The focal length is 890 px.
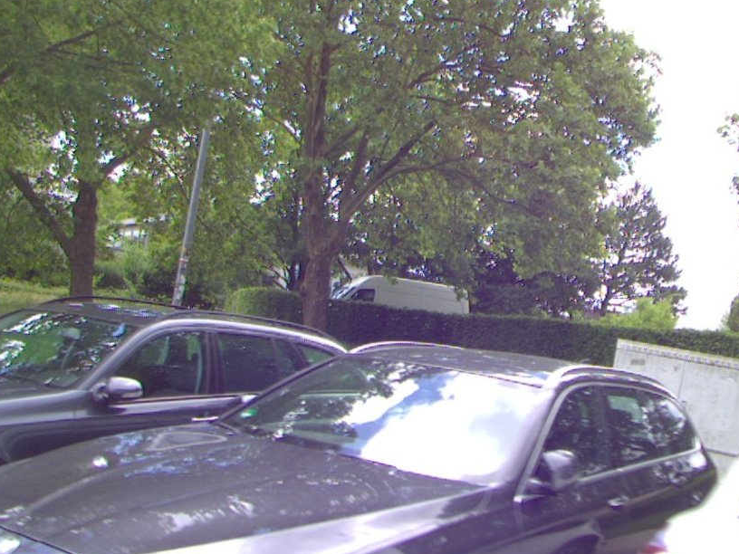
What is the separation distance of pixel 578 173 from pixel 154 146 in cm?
2205

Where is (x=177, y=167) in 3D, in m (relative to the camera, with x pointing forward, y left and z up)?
(31.30, 6.34, 3.46)

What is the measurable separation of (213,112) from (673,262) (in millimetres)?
45493

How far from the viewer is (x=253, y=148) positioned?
33.5 meters

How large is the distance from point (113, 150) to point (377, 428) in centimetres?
649

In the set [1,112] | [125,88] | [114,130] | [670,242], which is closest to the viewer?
[125,88]

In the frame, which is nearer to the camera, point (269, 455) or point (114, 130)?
point (269, 455)

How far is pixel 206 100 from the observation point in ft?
29.7

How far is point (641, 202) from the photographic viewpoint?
50.7 meters

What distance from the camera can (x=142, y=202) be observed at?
35.1m

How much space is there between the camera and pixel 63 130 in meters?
10.2

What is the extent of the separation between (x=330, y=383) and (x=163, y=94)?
176 inches

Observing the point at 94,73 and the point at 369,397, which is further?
the point at 94,73

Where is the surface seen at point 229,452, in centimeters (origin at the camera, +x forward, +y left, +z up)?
(356, 54, -67)

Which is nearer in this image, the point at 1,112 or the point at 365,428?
the point at 365,428

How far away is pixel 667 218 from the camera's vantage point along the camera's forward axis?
49.8m

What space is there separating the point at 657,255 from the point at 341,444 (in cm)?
5081

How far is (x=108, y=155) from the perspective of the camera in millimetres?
10399

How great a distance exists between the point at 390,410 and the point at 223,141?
2301 cm

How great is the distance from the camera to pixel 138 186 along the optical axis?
3561 centimetres

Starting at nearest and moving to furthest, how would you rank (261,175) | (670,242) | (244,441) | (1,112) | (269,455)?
(269,455)
(244,441)
(1,112)
(261,175)
(670,242)

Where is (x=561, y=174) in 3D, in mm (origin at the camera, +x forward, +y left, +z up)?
(16065, -3500, 1779)

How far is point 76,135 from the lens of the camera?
9.76 m
